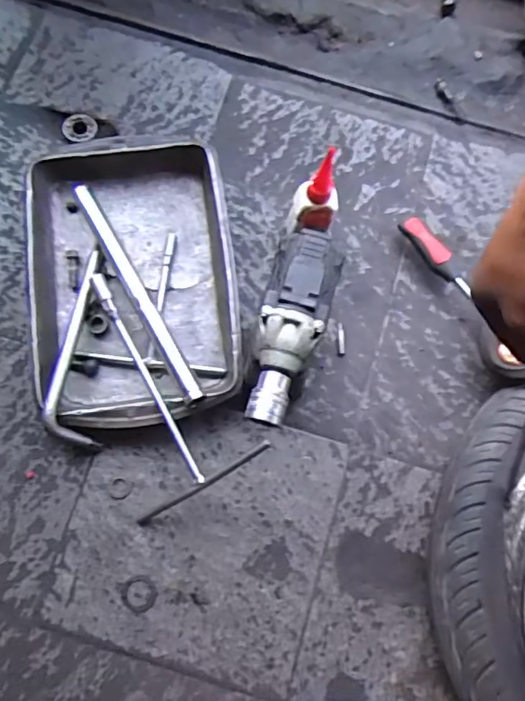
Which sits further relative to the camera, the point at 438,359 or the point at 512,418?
the point at 438,359

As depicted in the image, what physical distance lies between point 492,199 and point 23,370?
65.9 cm

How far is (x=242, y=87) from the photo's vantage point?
30.67 inches

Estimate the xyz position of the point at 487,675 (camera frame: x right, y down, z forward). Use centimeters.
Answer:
(22.3, 32.2, 54.3)

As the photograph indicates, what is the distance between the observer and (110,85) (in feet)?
2.564

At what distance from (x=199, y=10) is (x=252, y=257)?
1.462 feet

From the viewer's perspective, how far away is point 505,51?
0.847 metres

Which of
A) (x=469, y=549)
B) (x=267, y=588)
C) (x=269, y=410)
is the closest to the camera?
(x=269, y=410)

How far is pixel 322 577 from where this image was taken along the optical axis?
638mm

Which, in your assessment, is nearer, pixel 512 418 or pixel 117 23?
pixel 512 418

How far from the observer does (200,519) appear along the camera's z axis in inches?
25.55

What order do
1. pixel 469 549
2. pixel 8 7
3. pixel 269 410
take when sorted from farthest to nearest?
pixel 8 7 > pixel 469 549 > pixel 269 410

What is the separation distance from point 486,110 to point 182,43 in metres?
0.468

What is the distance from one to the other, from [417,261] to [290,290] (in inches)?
13.33

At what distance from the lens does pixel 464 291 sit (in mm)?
705

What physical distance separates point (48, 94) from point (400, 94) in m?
0.512

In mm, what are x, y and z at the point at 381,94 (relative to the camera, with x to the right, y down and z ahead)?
(177, -382, 817)

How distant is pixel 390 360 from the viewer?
700 millimetres

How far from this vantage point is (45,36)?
786 mm

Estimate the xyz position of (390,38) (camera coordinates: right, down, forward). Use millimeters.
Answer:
(200, -484, 852)

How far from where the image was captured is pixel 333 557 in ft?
2.111

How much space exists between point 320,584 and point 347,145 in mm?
575

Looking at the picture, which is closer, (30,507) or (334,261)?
(334,261)
